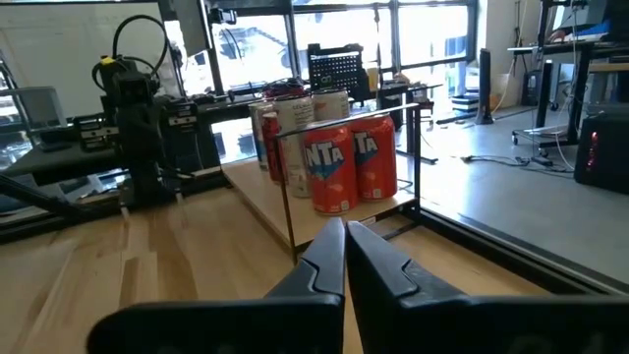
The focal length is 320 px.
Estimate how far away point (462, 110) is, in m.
4.866
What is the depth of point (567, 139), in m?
2.998
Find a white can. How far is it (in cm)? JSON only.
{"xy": [330, 99], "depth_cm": 48.2}
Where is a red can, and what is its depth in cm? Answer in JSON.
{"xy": [371, 129], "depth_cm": 41.8}
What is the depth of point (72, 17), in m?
1.758
